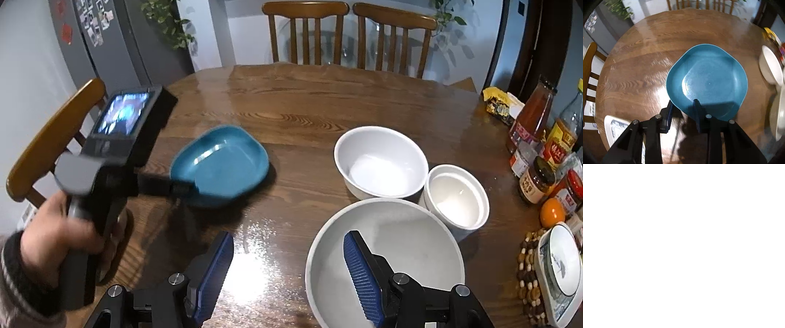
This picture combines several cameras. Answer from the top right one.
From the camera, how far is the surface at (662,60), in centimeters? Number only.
16.1

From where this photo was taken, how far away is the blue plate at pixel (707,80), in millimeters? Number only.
130

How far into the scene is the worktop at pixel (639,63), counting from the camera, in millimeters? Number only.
166

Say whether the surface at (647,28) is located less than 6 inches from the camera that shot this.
no

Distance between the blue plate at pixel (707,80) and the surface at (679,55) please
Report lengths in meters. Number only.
0.082

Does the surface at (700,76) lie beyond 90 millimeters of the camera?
yes

